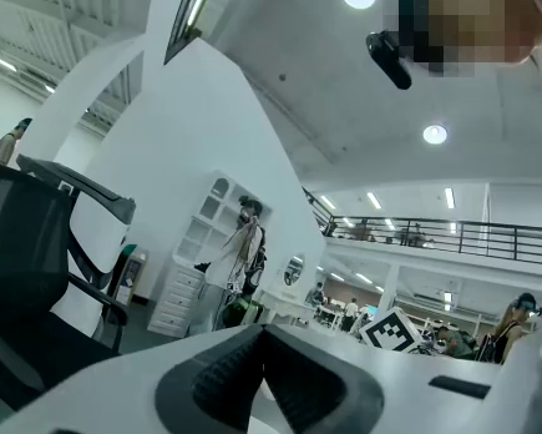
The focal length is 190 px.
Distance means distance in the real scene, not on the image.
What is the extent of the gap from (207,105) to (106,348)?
270.0 centimetres

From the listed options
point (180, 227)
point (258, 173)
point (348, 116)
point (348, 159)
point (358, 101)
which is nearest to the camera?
point (180, 227)

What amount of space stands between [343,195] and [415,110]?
4.006m

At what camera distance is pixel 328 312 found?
6.248m

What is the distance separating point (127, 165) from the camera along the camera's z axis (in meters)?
1.743

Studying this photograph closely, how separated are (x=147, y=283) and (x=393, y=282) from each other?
4.708m

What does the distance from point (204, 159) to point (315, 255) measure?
255.1cm

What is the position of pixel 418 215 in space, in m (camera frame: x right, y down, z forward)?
(5.570, -0.157, 6.184)

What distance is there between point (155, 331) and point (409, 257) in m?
4.913

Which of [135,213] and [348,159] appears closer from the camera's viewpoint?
[135,213]

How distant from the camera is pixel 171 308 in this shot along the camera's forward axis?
4.982ft

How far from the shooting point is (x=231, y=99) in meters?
2.451

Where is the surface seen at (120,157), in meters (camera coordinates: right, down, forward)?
(-1.656, -0.693, 1.694)

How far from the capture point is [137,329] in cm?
129.1

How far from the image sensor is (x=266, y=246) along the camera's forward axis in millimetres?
2787

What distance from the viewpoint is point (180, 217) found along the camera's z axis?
2.080 m

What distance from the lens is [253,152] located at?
265.8 centimetres

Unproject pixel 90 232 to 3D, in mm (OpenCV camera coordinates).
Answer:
(-821, 56, 642)

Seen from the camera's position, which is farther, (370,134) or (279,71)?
(370,134)

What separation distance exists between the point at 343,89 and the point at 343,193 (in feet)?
12.750

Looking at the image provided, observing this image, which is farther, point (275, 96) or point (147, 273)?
point (275, 96)

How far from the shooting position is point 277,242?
2912 mm

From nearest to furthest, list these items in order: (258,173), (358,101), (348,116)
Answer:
1. (258,173)
2. (358,101)
3. (348,116)
